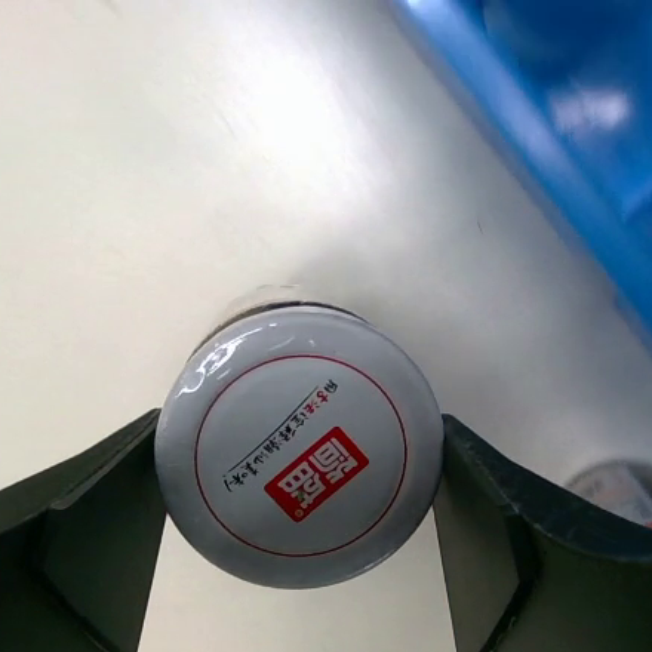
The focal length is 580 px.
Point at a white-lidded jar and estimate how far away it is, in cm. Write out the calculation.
Position in the image: (298, 436)
Edges: (230, 573), (370, 325)
Span in the image = √((370 − 230)² + (573 − 325)²) = 285 px
Actual span ≈ 5.9 cm
Depth = focal length × actual span / span in the image = 580 × 5.9 / 285 = 12.0 cm
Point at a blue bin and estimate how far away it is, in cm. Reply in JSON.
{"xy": [651, 117], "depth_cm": 23.0}
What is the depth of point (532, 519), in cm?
8.0
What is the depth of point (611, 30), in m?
0.23
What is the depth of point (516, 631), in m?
0.08
